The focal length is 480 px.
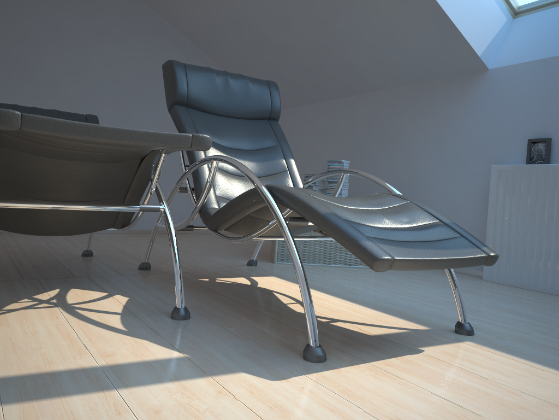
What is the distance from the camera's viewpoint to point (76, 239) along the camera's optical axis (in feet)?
14.0

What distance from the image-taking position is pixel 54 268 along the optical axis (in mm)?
2807

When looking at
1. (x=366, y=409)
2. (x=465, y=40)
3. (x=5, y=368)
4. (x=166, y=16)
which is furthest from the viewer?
(x=166, y=16)

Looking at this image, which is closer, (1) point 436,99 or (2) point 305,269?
(2) point 305,269

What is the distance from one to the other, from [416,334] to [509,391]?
1.75 feet

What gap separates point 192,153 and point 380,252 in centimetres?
139

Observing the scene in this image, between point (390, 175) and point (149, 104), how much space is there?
2594 mm

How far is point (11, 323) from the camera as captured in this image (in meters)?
1.71

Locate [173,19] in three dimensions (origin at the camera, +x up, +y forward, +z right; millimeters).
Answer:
(1968, 5008, -1098)

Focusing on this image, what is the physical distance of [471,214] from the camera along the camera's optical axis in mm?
3586

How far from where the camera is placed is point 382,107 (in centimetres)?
439

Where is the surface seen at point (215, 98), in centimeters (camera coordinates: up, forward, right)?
(66, 287, -38)

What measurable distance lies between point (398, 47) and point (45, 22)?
3.22 metres

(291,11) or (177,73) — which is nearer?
(177,73)

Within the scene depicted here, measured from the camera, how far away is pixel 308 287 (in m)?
1.59

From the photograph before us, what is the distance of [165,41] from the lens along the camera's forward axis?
5126 millimetres

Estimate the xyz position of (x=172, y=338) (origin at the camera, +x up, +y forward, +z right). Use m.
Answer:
(-0.44, 1.65, -0.36)

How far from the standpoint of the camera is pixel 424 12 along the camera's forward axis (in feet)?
10.8

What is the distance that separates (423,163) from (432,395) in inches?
115

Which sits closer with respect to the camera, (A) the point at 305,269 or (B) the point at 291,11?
(A) the point at 305,269

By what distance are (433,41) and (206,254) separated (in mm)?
2332

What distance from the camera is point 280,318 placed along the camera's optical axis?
6.59 feet

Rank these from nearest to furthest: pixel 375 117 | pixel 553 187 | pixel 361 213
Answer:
1. pixel 361 213
2. pixel 553 187
3. pixel 375 117
